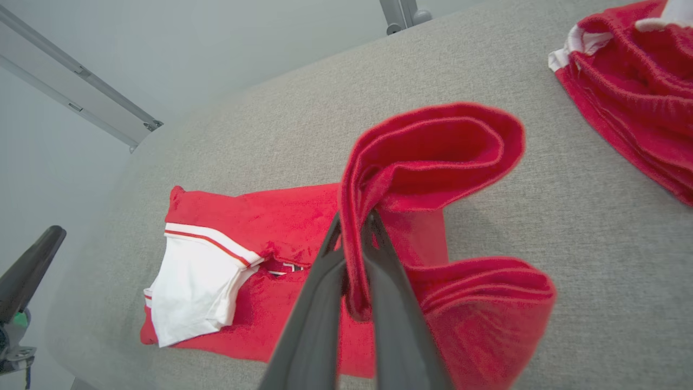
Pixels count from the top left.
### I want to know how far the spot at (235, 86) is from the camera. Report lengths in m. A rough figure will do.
The depth is 0.84 meters.

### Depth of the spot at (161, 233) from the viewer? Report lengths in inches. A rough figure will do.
14 inches from the camera.

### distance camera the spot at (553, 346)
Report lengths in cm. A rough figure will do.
Roughly 15 centimeters.

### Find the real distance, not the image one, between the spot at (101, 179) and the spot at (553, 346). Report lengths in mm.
They're about 1249 millimeters apart.

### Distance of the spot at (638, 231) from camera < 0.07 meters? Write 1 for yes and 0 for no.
0

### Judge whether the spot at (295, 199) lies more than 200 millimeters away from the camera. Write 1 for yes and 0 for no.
1

